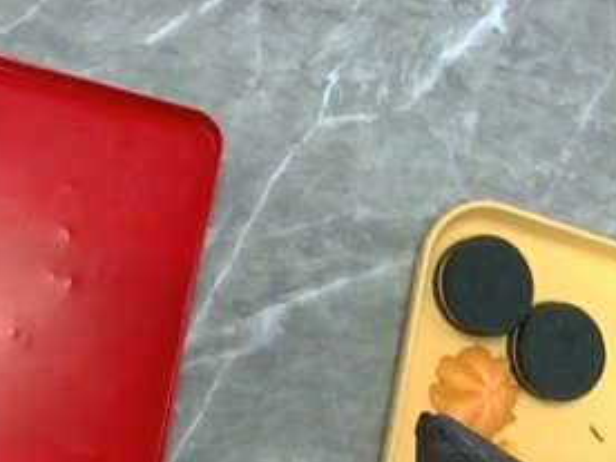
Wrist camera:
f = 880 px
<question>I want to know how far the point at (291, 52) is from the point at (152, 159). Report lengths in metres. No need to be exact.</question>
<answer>0.08 m</answer>
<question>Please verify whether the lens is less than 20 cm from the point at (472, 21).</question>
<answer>no</answer>
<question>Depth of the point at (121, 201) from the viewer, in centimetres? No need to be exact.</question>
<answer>36 cm</answer>
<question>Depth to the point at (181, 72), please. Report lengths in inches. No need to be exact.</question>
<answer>15 in</answer>
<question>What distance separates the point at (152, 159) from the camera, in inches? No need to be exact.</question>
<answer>15 in</answer>
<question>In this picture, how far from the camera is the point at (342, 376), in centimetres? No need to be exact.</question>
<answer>38 cm</answer>
